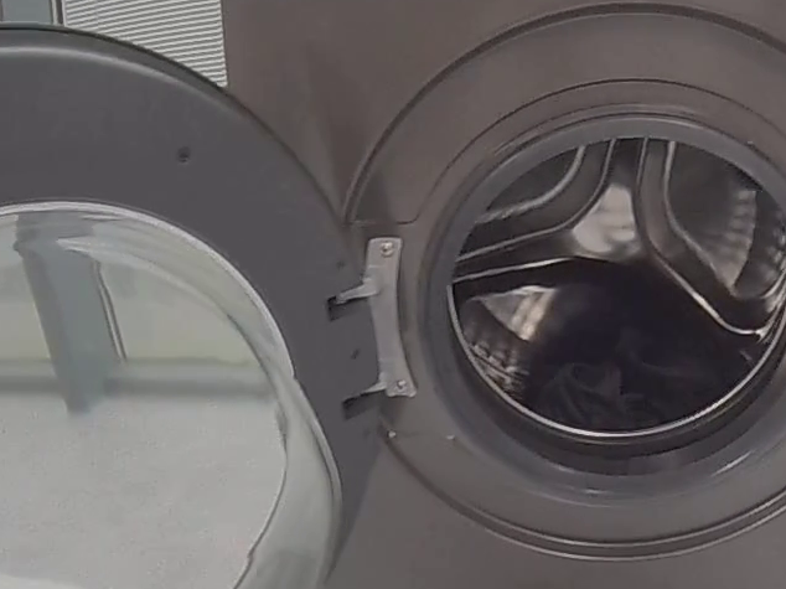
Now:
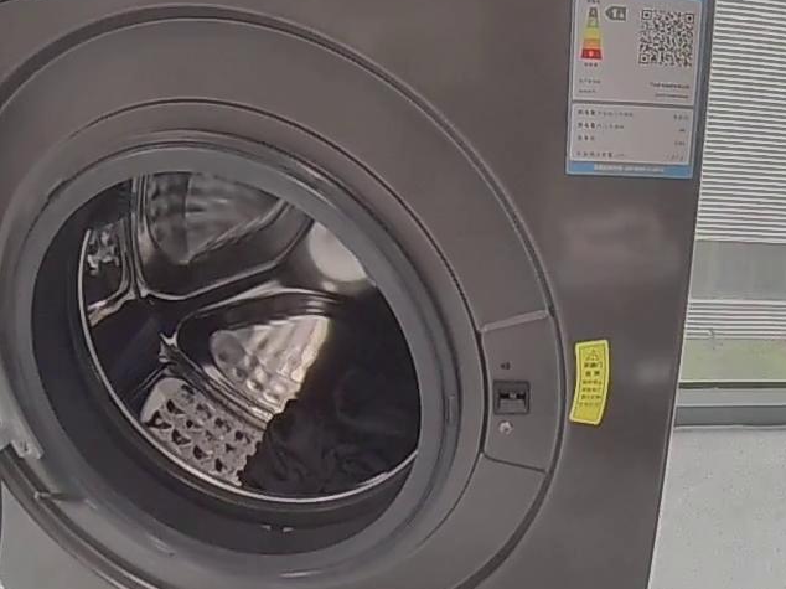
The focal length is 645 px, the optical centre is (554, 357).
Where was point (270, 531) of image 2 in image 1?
[610, 460]
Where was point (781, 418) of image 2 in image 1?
out of view
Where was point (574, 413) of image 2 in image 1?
out of view
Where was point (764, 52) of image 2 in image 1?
out of view
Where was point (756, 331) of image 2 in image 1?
out of view
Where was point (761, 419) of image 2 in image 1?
out of view
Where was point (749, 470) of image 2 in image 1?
out of view
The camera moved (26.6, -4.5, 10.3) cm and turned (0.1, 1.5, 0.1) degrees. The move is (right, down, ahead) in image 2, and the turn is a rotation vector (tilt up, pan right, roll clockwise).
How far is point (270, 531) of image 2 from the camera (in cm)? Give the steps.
Match in image 1: (610, 460)
Lens distortion: too large to triangulate
Depth by eye ≈ 48.7 cm
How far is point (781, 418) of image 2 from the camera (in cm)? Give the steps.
Match in image 1: out of view, so can't triangulate
Depth by eye ≈ 123.6 cm
